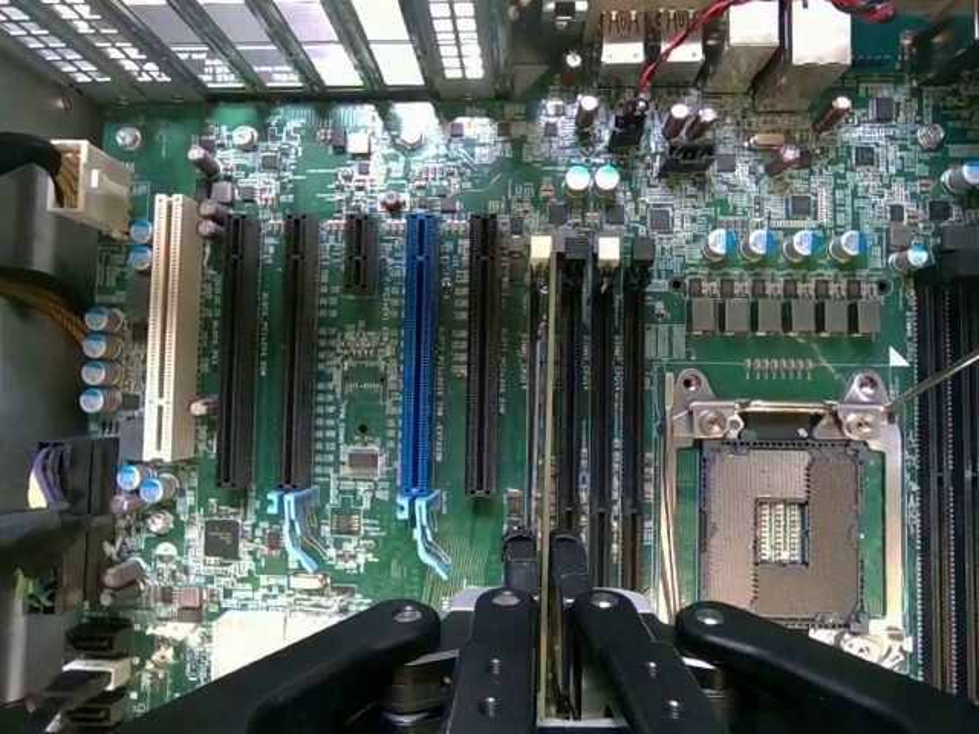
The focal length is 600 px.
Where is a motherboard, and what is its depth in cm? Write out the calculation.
Pixel: (422, 329)
Edges: (96, 392), (917, 352)
Size in pixels = sqrt((917 - 96)^2 + (392 - 352)^2) = 822 px
Actual size: about 26.9 cm
Depth = focal length * actual size / size in pixels = 600 * 26.9 / 822 = 19.6 cm
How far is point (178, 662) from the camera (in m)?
0.200
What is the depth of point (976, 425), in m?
0.187
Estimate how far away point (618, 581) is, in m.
0.191
